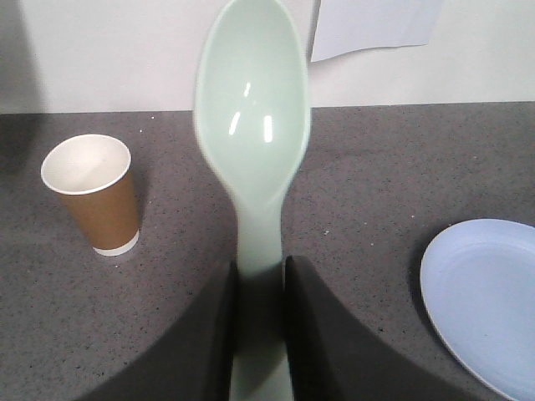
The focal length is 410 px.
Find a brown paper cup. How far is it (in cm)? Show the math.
Pixel: (86, 169)
Opposite edges: (67, 140), (138, 235)
Span in the image = √((138 − 67)² + (235 − 140)²) = 119 px
Physical span ≈ 13.9 cm
Distance = focal length × physical span ÷ span in the image = 410 × 13.9 ÷ 119 = 47.9 cm
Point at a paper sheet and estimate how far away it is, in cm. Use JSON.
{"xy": [352, 25], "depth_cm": 57.8}
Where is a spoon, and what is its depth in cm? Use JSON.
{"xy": [252, 113], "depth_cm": 14.2}
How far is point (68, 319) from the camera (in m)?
0.446
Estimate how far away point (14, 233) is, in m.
0.523
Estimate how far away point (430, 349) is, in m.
0.431
